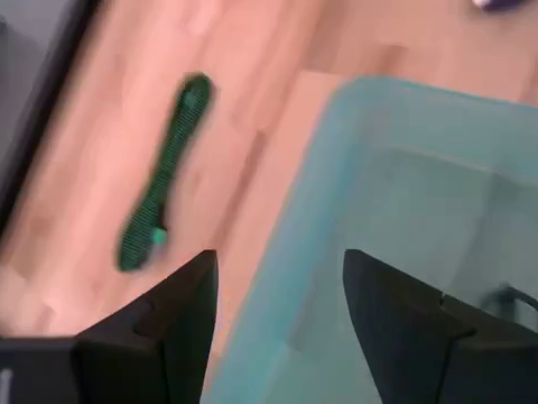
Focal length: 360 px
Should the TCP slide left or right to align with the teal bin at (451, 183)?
right
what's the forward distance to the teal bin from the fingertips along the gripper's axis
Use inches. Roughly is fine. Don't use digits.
four inches
